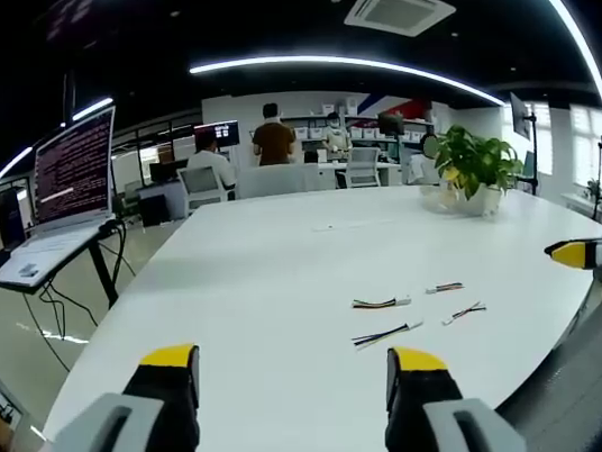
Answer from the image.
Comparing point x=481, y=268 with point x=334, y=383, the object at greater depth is point x=481, y=268.
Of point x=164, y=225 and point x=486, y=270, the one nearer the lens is point x=486, y=270.
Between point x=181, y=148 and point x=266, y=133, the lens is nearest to point x=266, y=133.
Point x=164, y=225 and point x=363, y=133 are 4.67 metres apart.
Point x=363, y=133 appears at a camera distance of 5.12 metres.
